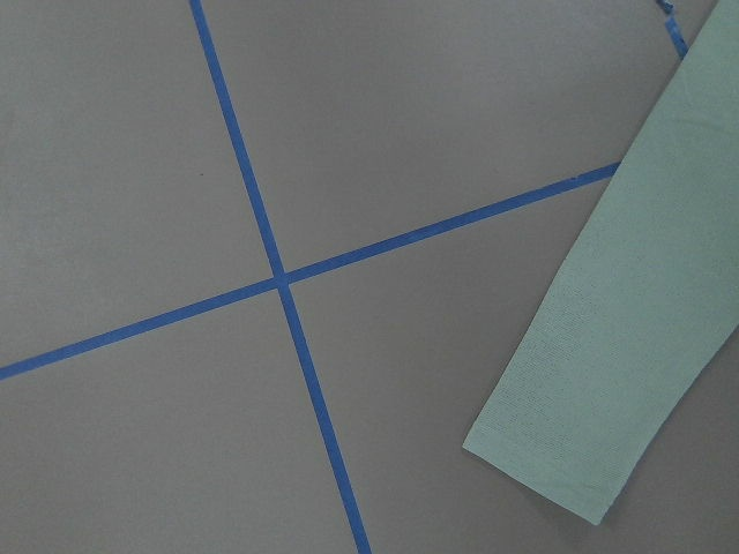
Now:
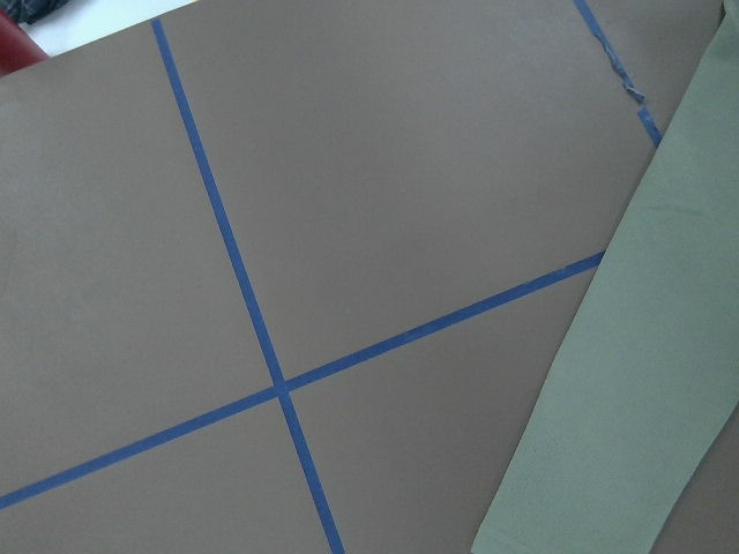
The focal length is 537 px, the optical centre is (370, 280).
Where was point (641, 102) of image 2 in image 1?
[669, 12]
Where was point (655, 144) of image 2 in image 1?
[680, 57]
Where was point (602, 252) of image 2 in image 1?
[618, 162]
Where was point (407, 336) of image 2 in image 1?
[412, 235]
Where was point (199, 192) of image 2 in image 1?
[207, 79]
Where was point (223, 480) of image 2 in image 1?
[219, 366]
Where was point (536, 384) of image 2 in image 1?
[540, 290]
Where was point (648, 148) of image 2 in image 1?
[673, 60]
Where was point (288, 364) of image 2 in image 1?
[289, 257]
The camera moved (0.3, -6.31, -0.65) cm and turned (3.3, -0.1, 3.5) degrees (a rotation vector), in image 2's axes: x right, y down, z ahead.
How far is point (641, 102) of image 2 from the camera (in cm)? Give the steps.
Match in image 1: (669, 12)
Lens distortion: small
Corrected for the turn = (669, 12) rotated by (-3.3, 0.1, -3.5) degrees = (646, 32)
Disparity in y = 32 - 102 = -70 px
Pixels from centre = 32 - 280 = -248 px
Depth = (focal length * move down - pixels from centre * move ahead) / disparity = (537 * (-6.31) - (-248) * (-0.65)) / (-70) = (-3388.47 - 161.2) / (-70) = -3549.67 / (-70) = 50.7 cm
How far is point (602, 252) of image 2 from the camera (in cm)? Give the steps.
Match in image 1: (618, 162)
Lens distortion: small
Corrected for the turn = (618, 162) rotated by (-3.3, 0.1, -3.5) degrees = (610, 179)
Disparity in y = 179 - 252 = -73 px
Pixels from centre = 179 - 280 = -101 px
Depth = (focal length * move down - pixels from centre * move ahead) / disparity = (537 * (-6.31) - (-101) * (-0.65)) / (-73) = (-3388.47 - 65.65) / (-73) = -3454.12 / (-73) = 47.3 cm
